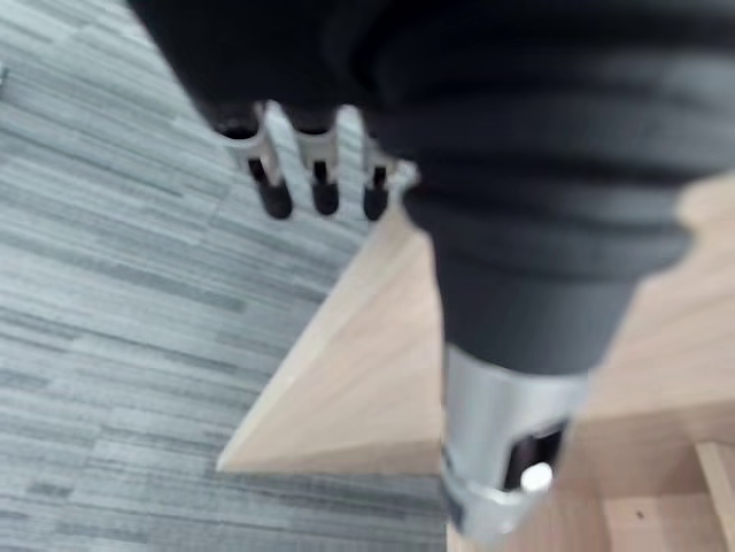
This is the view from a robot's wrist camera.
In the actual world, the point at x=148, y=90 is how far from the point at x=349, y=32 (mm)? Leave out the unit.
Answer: 1080
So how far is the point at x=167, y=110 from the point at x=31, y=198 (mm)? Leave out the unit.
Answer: 371
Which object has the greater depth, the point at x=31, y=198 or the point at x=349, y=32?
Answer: point at x=31, y=198
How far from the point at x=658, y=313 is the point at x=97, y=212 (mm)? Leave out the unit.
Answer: 839
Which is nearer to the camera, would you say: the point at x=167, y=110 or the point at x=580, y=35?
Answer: point at x=580, y=35
